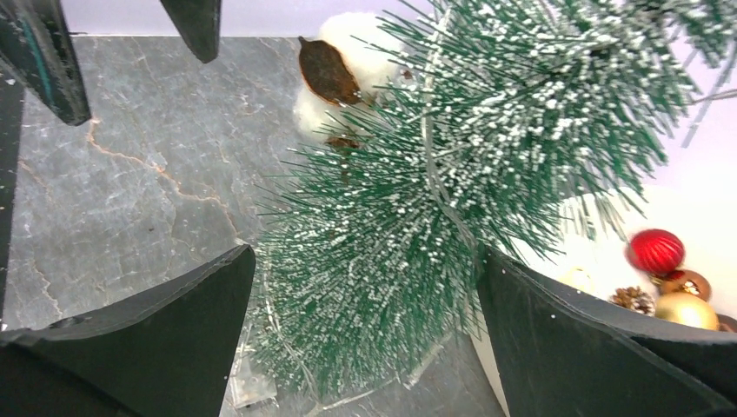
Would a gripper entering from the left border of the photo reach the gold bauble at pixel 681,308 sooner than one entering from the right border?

no

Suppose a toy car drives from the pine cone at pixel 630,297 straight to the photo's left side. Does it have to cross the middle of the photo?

yes

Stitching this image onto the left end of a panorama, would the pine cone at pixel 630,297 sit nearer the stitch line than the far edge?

yes

